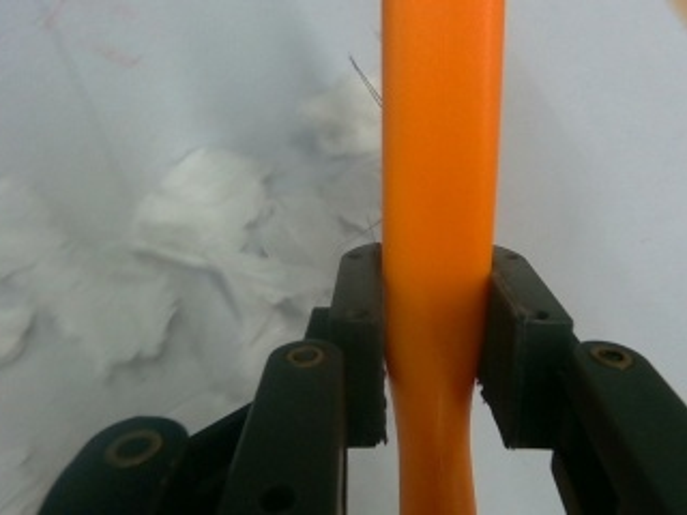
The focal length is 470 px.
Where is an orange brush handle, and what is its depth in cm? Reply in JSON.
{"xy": [441, 33], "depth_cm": 8.0}
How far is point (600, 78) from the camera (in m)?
0.241
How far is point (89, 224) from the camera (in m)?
0.185
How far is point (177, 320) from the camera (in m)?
0.178
